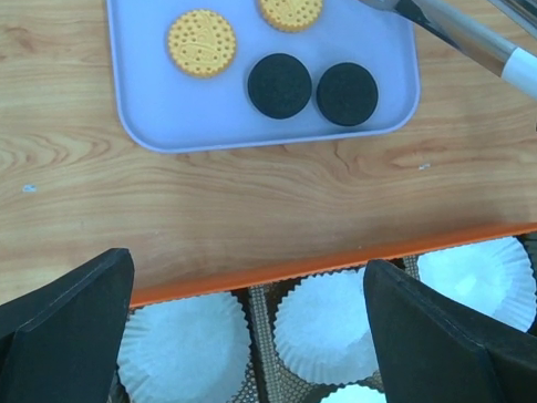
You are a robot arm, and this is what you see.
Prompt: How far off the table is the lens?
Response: About 34.6 centimetres

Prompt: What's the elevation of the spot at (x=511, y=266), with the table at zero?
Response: About 1.7 centimetres

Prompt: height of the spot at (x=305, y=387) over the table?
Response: About 1.9 centimetres

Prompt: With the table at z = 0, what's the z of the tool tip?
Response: About 19.7 centimetres

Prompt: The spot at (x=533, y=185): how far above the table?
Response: About 0.0 centimetres

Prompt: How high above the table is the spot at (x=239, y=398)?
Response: About 2.4 centimetres

